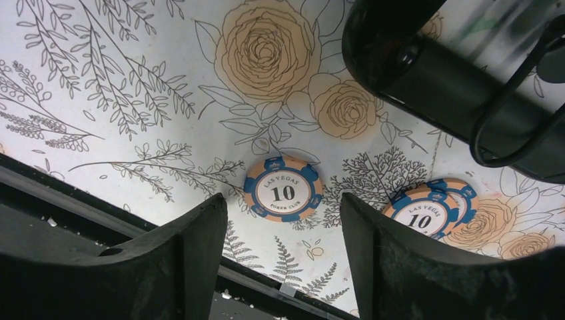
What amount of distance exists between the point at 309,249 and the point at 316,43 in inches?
4.58

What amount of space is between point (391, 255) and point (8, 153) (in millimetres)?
174

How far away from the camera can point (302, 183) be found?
0.468 feet

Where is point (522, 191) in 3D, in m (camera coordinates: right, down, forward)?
(0.123, 0.015, 0.148)

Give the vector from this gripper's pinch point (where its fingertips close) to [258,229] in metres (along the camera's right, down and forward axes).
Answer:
(-0.014, 0.019, 0.015)

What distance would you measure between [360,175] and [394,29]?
75 millimetres

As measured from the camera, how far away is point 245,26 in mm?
107

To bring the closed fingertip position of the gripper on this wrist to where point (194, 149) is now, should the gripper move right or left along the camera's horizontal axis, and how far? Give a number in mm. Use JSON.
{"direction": "left", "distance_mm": 42}

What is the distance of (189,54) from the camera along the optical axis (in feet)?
0.369

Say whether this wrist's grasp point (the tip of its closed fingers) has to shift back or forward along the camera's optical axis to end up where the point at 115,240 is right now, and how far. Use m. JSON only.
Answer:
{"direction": "forward", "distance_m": 0.022}

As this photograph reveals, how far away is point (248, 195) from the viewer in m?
0.147

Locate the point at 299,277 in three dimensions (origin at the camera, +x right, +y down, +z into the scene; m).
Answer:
(0.009, 0.074, 0.187)

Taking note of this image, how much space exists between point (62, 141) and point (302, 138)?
4.41 inches

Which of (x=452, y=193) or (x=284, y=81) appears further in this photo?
(x=452, y=193)

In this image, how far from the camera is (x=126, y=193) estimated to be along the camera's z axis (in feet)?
0.493

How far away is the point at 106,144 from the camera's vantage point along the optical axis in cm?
13.4

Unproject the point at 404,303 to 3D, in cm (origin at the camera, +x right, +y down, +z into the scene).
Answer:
(2.7, 3.2, 6.6)

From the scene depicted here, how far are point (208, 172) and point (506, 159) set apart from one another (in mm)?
126

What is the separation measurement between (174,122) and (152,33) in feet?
0.121

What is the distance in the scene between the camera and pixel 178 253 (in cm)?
7.9

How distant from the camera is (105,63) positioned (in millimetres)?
114

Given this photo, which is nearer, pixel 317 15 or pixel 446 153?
pixel 317 15

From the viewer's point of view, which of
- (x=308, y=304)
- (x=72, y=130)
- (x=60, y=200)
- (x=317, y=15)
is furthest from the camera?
(x=308, y=304)

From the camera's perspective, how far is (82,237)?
0.167 meters

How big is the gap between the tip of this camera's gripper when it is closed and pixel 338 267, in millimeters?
67

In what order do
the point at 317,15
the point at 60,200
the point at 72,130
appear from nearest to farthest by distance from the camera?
the point at 317,15
the point at 72,130
the point at 60,200

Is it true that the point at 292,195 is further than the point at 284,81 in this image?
Yes
